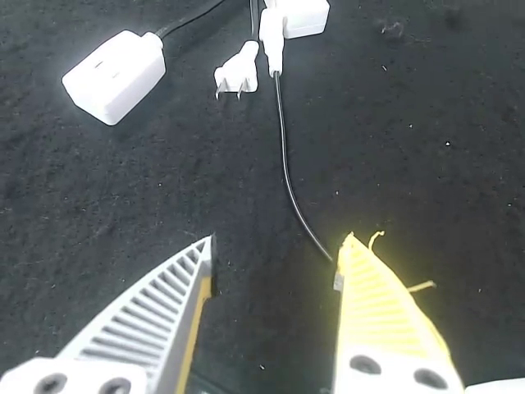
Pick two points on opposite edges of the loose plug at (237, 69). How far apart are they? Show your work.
Actual size ≈ 2.3 cm
Opposite edges: (216, 69), (256, 69)
Size in the image = 256 - 216 = 40 px
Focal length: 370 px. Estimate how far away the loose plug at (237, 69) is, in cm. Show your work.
Distance from the camera = focal length * actual size / size in the image = 370 * 2.3 / 40 = 21.3 cm
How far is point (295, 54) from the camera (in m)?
0.245
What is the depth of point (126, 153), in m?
0.198
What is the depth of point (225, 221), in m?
0.185
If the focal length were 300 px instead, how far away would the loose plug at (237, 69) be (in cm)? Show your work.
Distance from the camera = focal length * actual size / size in the image = 300 * 2.3 / 40 = 17.2 cm
